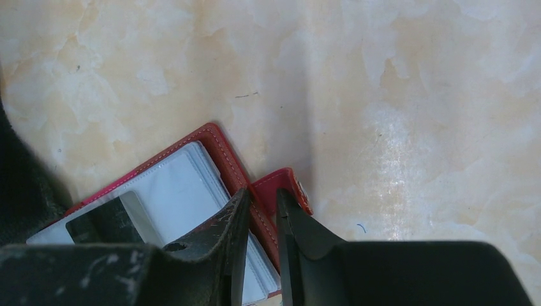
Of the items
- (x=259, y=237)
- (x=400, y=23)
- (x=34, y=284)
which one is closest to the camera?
(x=34, y=284)

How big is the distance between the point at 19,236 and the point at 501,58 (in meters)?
0.27

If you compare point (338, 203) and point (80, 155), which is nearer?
point (338, 203)

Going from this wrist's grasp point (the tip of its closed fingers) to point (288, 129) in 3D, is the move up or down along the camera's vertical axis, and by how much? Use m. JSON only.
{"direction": "up", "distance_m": 0.034}

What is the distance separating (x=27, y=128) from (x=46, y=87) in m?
0.03

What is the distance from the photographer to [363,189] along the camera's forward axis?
0.478 feet

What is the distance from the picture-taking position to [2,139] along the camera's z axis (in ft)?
0.56

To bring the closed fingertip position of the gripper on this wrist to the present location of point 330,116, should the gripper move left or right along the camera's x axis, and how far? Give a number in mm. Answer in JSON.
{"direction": "right", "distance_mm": 35}

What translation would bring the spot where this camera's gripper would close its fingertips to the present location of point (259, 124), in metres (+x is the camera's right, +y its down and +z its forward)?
(-0.002, -0.037, 0.001)

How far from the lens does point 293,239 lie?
3.26 inches

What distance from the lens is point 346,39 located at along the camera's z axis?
0.443ft

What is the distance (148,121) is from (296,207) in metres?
0.10

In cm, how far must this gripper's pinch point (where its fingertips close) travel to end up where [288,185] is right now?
1.4

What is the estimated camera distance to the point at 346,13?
0.13 m

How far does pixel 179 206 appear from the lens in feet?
0.51

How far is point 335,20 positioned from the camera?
0.13 m

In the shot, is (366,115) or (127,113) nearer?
(366,115)

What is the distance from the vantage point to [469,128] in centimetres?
13.2

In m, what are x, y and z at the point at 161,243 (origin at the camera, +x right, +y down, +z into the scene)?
(-0.064, 0.052, 0.161)

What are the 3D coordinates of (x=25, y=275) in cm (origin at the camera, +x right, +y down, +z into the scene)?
(-2.8, 1.4, 3.1)

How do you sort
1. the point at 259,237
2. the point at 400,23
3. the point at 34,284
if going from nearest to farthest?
the point at 34,284
the point at 400,23
the point at 259,237

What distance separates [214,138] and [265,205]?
0.153 feet

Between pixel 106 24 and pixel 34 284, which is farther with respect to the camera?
pixel 106 24

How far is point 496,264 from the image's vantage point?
0.107ft

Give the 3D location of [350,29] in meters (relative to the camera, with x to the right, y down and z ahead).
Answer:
(0.039, -0.061, 0.134)
